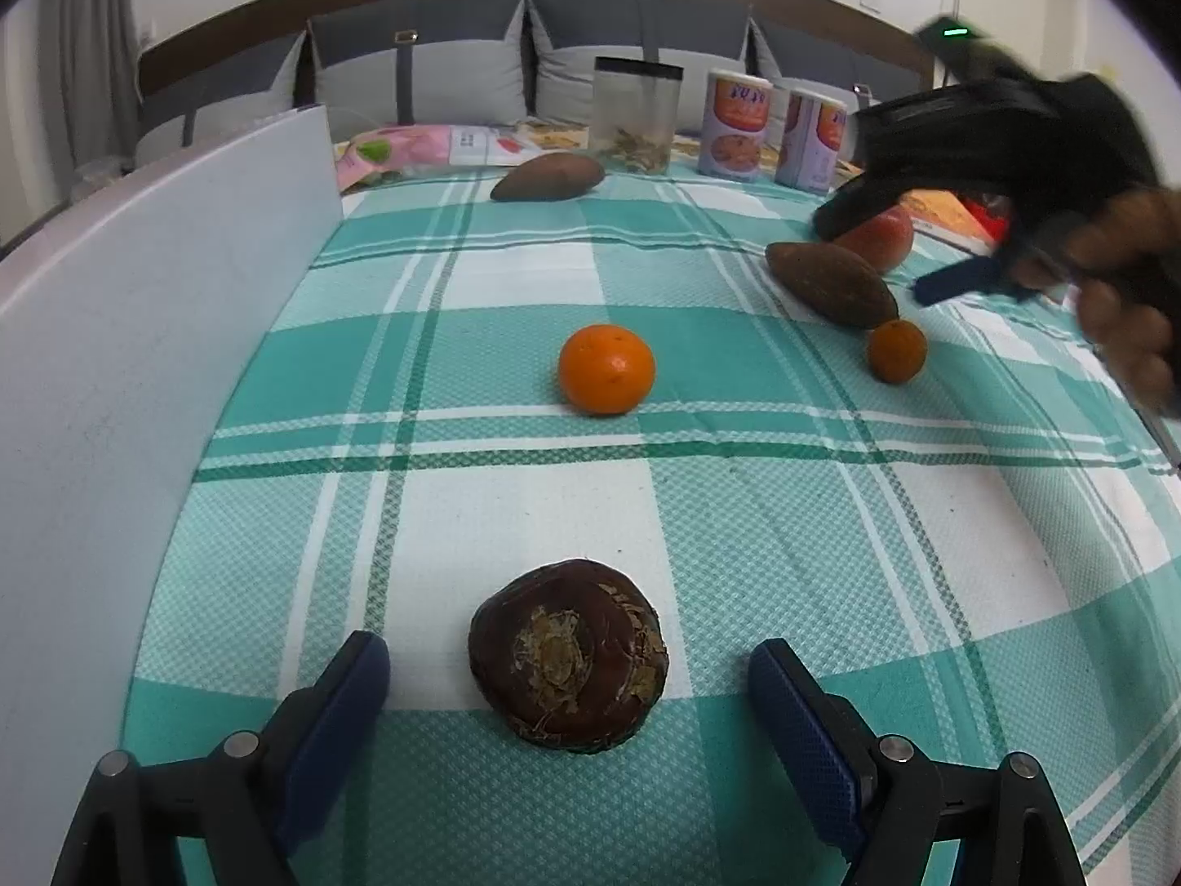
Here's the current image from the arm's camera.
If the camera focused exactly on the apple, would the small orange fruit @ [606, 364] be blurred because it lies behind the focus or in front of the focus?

in front of the focus

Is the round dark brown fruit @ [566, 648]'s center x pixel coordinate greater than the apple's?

no

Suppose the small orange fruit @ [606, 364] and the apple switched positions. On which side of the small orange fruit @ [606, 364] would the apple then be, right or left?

left

